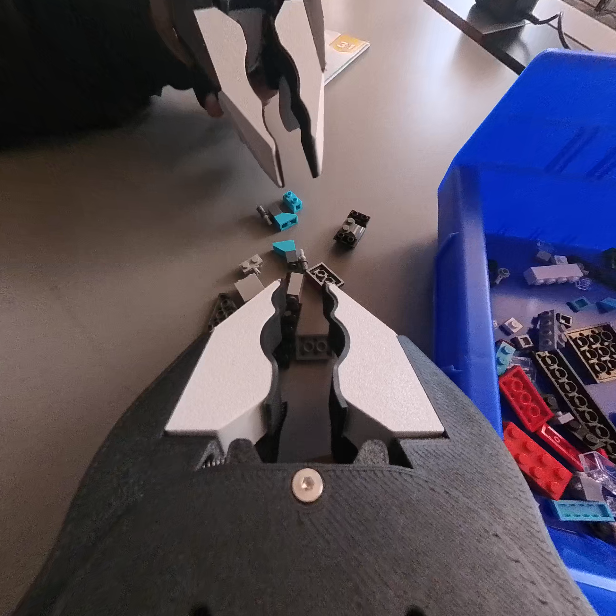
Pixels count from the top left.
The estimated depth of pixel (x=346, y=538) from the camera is 4.4 centimetres.
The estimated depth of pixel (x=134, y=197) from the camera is 22.5 centimetres.
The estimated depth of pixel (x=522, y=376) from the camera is 14.3 centimetres.
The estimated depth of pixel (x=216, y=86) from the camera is 16.0 centimetres.
